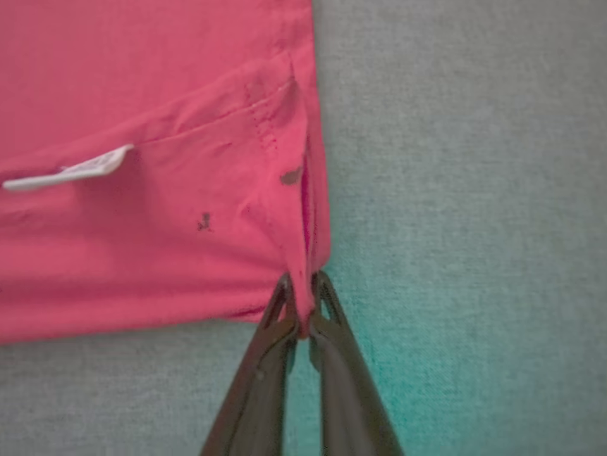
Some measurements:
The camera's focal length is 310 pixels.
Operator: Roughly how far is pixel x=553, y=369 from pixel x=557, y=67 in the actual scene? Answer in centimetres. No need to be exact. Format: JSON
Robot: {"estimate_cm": 13}
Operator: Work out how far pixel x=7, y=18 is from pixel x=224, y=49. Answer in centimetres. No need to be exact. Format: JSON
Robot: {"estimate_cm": 9}
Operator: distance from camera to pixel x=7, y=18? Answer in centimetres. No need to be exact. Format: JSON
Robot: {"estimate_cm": 13}
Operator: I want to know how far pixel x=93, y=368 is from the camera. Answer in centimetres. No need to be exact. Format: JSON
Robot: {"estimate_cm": 10}
